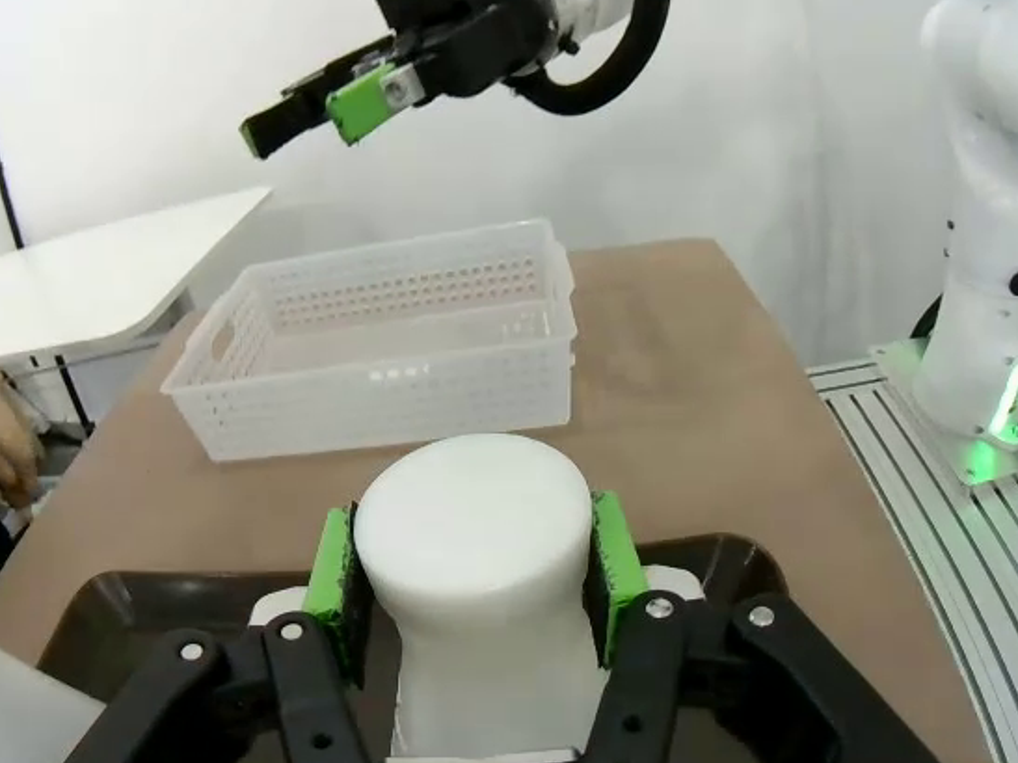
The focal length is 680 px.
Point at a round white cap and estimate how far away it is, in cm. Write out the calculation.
Location: (473, 531)
Opposite edges: (355, 545), (591, 511)
Size in pixels = sqrt((591 - 355)**2 + (545 - 511)**2) = 238 px
Real size ~ 4.8 cm
Distance = focal length * real size / size in pixels = 680 * 4.8 / 238 = 13.7 cm
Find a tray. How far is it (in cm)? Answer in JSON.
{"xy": [121, 611], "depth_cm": 34.4}
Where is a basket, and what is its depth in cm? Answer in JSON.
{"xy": [449, 376], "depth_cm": 42.1}
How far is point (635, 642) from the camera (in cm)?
9.4
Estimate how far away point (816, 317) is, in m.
1.385
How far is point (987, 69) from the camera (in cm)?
37.4
